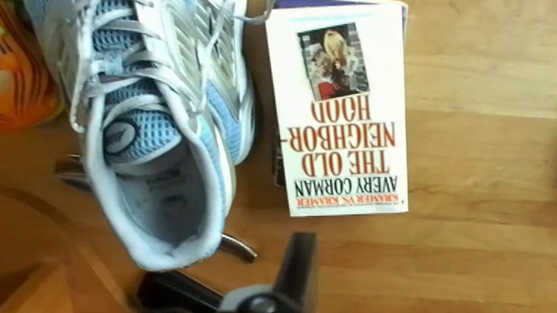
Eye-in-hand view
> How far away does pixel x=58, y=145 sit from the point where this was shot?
0.559 m.
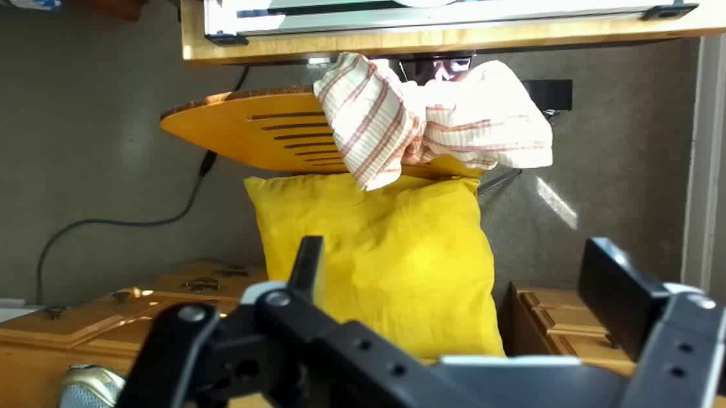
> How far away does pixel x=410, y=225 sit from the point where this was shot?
0.780 m.
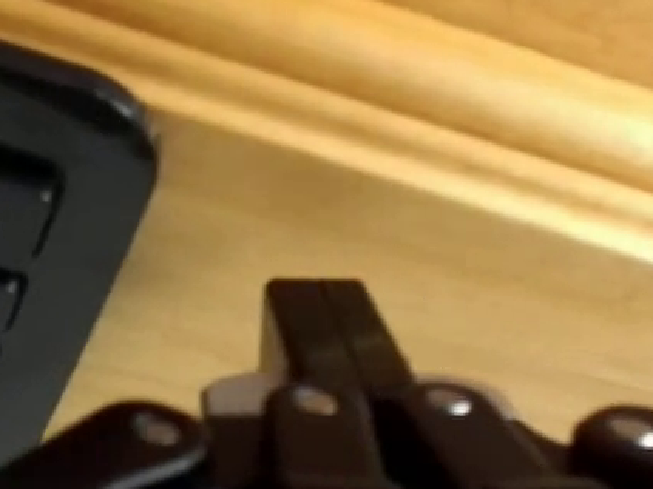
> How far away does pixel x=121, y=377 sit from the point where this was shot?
0.224 m.
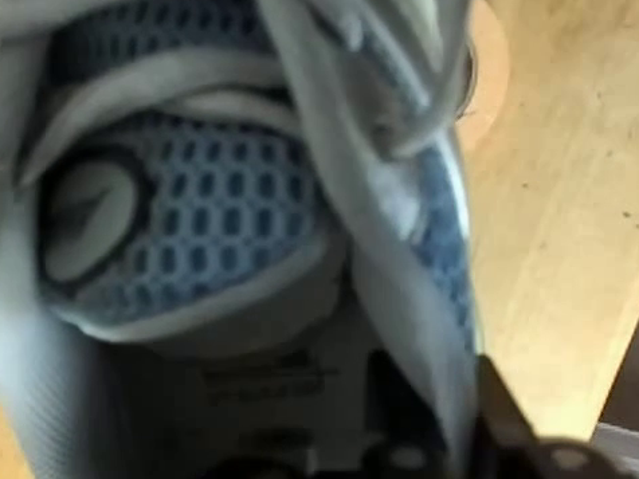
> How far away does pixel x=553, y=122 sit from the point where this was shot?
0.649 m.
